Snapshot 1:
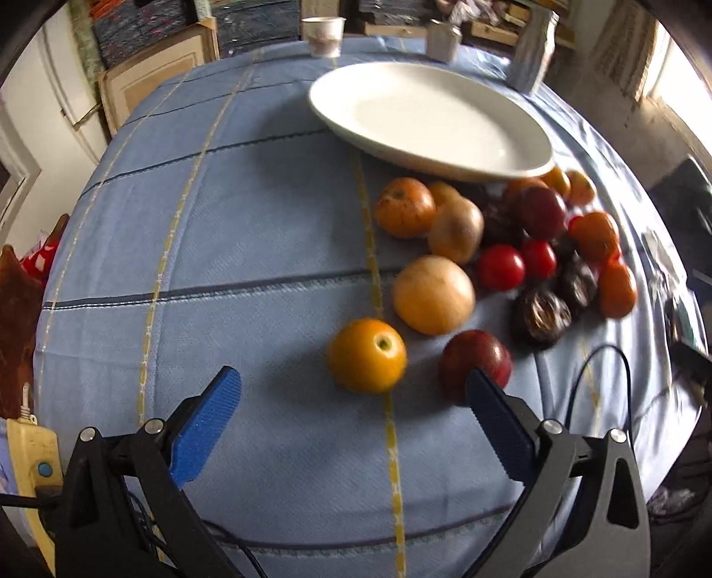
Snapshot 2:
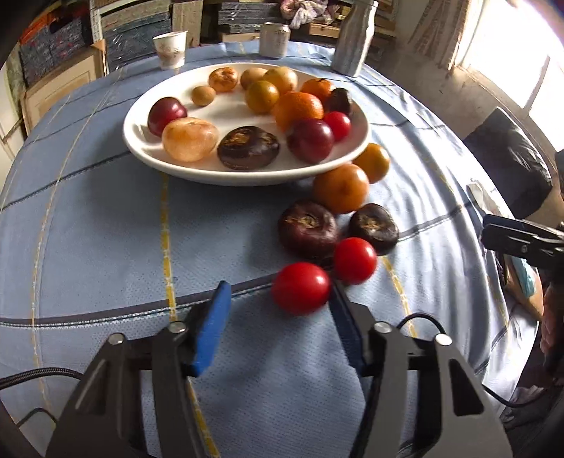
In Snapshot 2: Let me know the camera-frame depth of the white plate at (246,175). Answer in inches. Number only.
4.9
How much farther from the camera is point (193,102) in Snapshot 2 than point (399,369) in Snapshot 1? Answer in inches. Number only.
3.2
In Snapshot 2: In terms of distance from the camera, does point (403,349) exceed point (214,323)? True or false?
False.
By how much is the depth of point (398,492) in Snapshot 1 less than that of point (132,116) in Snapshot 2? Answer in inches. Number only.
1.6
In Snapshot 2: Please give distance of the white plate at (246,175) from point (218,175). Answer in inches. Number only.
0.7
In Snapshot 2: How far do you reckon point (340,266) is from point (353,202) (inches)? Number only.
1.9
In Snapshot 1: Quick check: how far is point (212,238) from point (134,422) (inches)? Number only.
5.7
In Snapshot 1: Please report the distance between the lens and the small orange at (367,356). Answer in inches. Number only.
4.6
